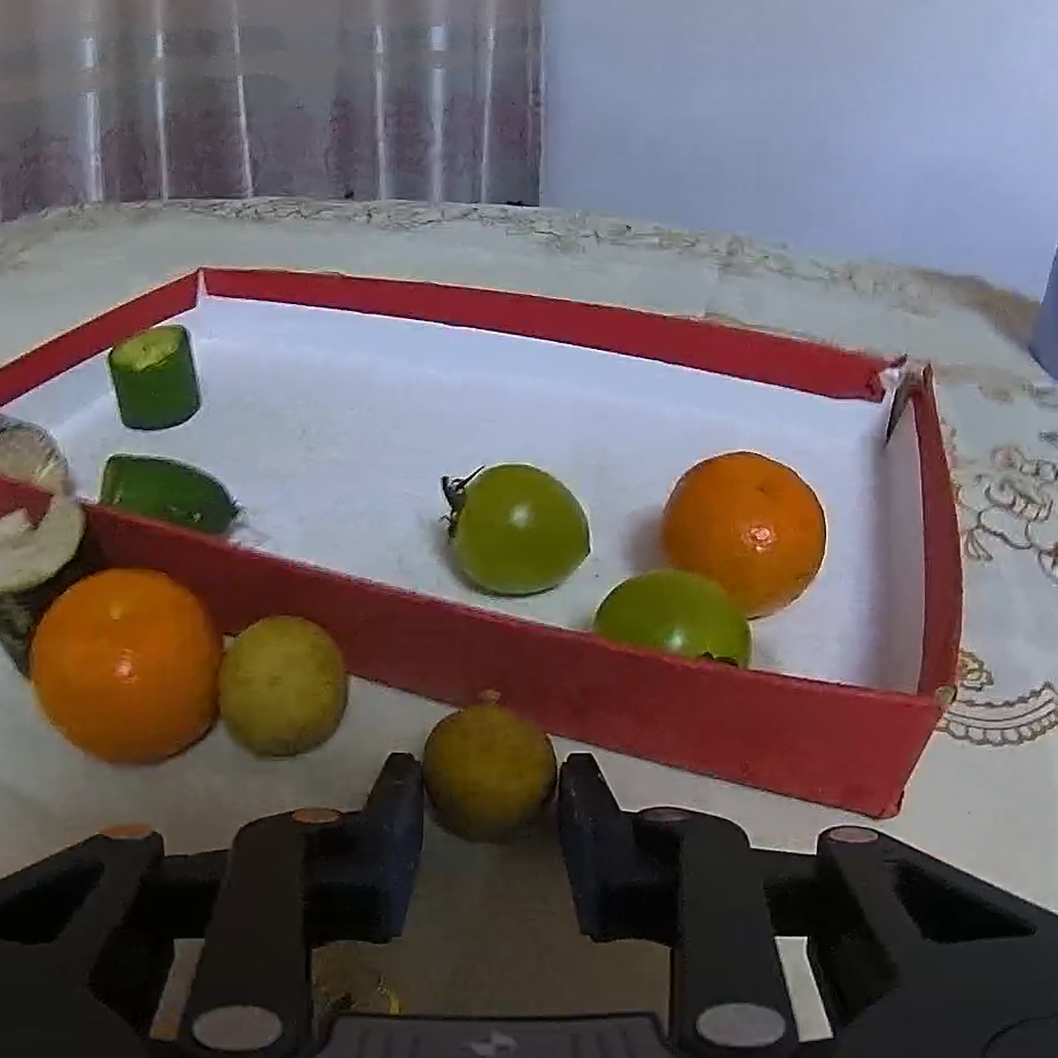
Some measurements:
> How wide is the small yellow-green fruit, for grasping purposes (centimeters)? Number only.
2.2
